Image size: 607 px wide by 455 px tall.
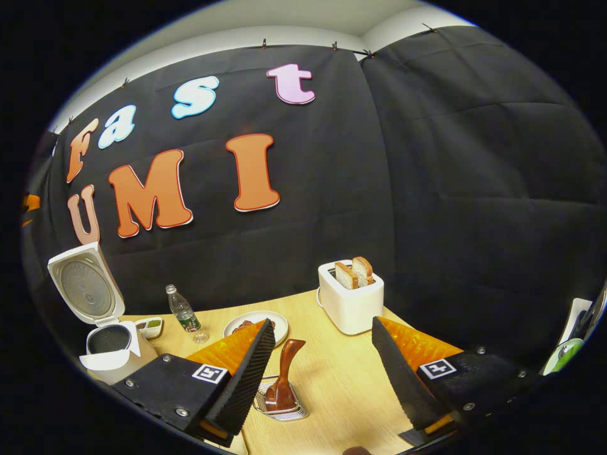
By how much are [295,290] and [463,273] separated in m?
0.65

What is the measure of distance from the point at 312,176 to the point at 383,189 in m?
0.31

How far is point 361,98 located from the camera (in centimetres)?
68.4

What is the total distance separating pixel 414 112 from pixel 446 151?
22.6 cm

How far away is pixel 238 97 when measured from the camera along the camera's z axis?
1.888ft

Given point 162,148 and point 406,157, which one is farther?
point 406,157

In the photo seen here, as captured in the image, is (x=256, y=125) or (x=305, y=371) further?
(x=256, y=125)

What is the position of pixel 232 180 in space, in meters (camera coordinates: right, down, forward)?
(-0.242, -0.180, 0.638)

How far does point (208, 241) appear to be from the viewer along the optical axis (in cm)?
65.1

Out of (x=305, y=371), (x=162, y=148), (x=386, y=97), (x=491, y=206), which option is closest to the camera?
(x=305, y=371)

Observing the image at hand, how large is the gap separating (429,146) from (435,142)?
0.03m

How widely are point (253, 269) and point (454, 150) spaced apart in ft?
2.82

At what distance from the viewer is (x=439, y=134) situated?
0.52 meters

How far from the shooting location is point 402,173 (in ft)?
2.33

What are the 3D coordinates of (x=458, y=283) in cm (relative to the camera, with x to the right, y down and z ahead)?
(55.0, 22.6, 54.0)

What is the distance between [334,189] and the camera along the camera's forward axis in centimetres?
73.3

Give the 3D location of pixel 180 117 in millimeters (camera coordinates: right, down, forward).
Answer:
(-460, -455, 531)

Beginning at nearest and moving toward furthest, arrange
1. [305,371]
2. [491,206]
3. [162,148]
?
[305,371], [491,206], [162,148]

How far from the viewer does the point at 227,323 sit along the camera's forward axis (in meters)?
0.56

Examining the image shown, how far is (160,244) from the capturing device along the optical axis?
602mm

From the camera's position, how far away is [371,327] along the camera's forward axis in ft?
1.39

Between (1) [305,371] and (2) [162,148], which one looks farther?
(2) [162,148]

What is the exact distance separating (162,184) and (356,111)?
2.662 feet
